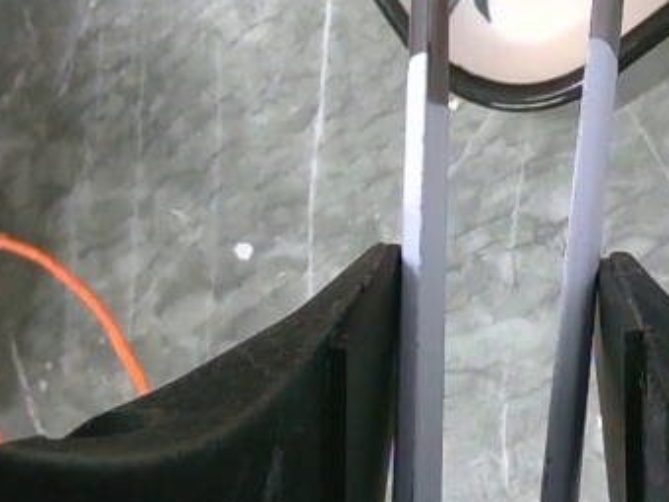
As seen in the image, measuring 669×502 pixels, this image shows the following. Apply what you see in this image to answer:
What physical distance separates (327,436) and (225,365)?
0.014 meters

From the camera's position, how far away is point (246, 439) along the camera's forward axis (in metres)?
0.074

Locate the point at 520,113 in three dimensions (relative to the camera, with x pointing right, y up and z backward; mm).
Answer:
(60, 44, -271)

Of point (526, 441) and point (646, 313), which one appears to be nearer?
point (646, 313)

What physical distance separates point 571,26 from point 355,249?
0.109 meters

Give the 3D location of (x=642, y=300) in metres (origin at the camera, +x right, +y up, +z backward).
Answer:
(0.040, -0.007, -0.109)

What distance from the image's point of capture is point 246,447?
73mm

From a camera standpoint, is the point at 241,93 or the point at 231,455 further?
the point at 241,93

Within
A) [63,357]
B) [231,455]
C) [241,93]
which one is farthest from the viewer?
[63,357]

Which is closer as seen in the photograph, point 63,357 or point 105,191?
point 105,191

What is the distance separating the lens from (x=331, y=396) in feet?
0.320

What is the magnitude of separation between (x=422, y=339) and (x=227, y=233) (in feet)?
0.665

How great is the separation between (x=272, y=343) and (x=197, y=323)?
0.795ft

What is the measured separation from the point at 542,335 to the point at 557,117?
0.073 m

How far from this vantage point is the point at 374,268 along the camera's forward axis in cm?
13.4

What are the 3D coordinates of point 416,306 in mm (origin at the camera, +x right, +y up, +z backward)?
(13, -9, -136)

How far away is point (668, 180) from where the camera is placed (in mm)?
252

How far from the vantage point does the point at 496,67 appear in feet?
0.862

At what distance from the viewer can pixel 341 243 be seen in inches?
12.20

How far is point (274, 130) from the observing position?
1.033 ft

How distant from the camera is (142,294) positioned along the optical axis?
35.4 cm

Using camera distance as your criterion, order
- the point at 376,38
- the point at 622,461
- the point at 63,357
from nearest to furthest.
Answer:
the point at 622,461 < the point at 376,38 < the point at 63,357

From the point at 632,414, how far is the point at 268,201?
24.0cm
